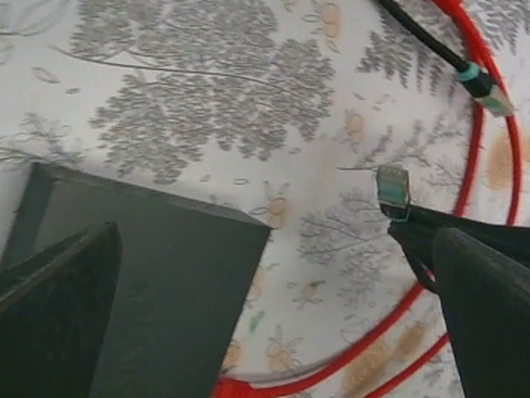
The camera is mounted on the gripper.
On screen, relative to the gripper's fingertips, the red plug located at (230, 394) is lower.
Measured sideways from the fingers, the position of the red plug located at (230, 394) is 2.3 centimeters to the left.
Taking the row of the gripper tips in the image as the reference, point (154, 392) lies below it.
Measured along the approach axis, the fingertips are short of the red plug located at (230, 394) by 1.4 centimeters.
